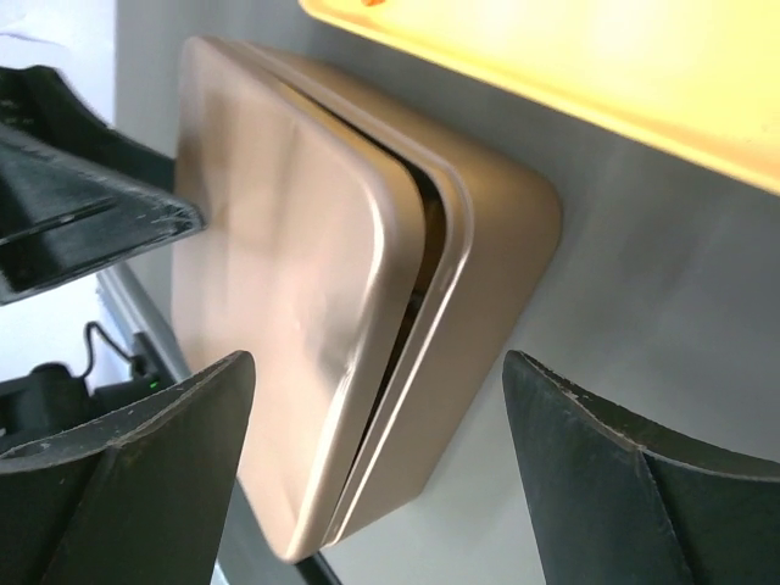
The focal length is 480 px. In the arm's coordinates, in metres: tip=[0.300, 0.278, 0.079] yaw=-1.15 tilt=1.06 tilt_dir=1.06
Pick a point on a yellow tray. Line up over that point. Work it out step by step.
Yellow tray: at (678, 76)
Where the gripper would land: (377, 361)
Offset right in the picture ~ 0.063 m
Offset up in the picture ~ 0.086 m
Picture right, in the arm's axes = (cos(yaw), sin(yaw)) = (cos(-1.15), sin(-1.15)) = (0.408, -0.913)
Picture up, in the arm's axes = (-sin(yaw), cos(yaw)) = (0.913, 0.408)
Move = offset right * picture right + offset up * picture up = 0.063 * (0.408, -0.913) + 0.086 * (0.913, 0.408) = (0.104, -0.022) m
Target = tip + move = (0.300, 0.278) + (0.104, -0.022) = (0.404, 0.256) m
Distance to move = sqrt(0.104**2 + (-0.022)**2) = 0.106 m
Lined up already (within 0.02 m)? 0.106 >= 0.02, so no
